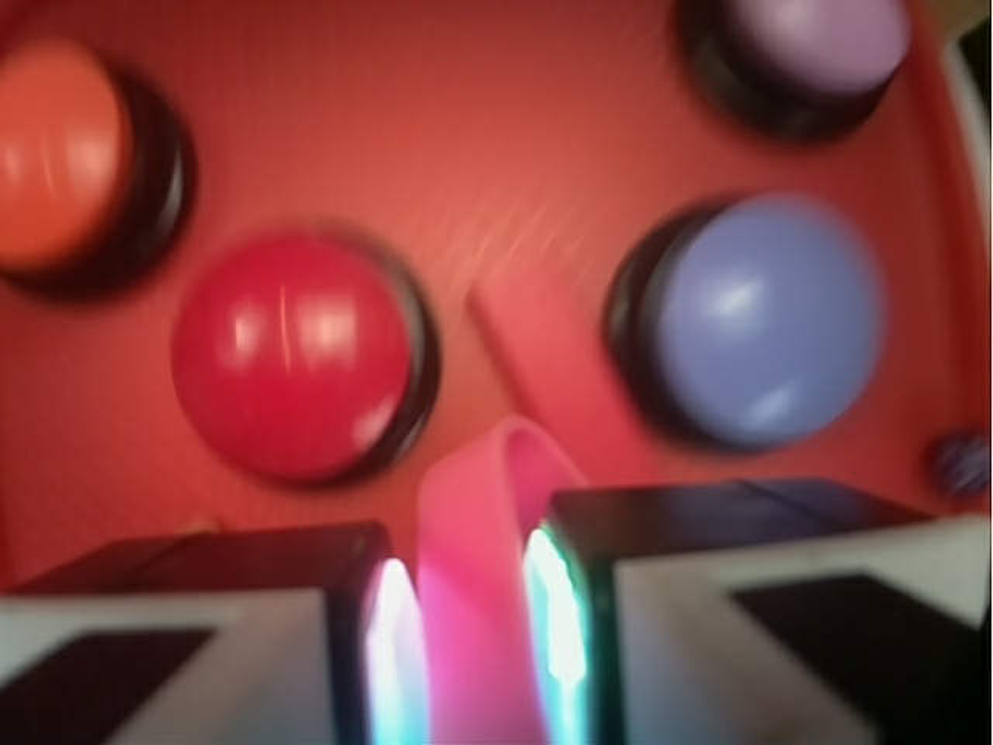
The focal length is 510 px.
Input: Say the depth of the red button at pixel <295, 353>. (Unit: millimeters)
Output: 144 millimeters.
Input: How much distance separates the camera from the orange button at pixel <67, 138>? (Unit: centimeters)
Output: 14.1 centimeters.
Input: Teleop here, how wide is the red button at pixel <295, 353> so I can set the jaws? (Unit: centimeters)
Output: 7.2 centimeters.
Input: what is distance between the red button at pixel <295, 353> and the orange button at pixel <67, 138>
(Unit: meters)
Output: 0.097 meters.
